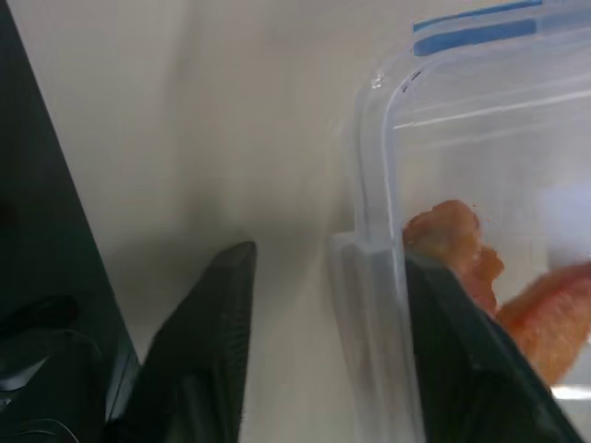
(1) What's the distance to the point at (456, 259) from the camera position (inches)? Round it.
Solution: 4 in
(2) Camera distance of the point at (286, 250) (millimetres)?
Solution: 107 mm
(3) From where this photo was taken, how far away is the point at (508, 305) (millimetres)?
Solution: 116 mm
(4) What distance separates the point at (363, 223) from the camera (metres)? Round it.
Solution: 0.11 m
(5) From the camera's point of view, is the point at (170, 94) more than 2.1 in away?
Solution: yes
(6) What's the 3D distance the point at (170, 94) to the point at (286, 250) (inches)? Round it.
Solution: 2 in
